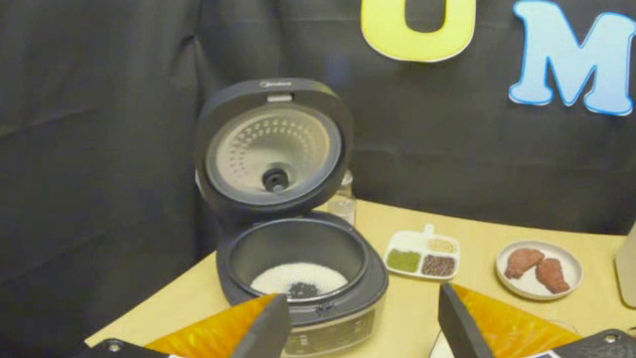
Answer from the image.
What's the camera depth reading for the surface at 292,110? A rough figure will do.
45 cm
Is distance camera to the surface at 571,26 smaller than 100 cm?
Yes
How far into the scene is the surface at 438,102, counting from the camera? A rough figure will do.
80 cm
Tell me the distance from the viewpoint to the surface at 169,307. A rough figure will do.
56 cm
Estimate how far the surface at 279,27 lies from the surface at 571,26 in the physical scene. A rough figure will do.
86 cm
